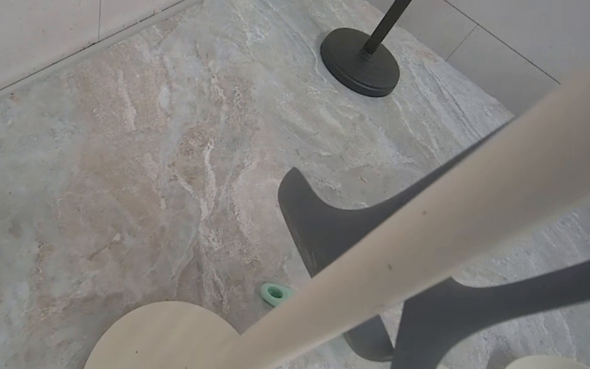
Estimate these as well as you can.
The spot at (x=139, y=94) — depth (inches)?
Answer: 16.0 in.
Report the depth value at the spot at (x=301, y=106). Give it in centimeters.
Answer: 51.5 cm.
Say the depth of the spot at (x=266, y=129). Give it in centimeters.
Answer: 46.5 cm.
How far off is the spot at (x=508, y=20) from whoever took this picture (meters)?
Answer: 0.718 m.
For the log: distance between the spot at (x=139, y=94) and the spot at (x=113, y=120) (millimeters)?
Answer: 44 mm.
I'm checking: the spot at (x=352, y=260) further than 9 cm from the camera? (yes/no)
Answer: Yes.
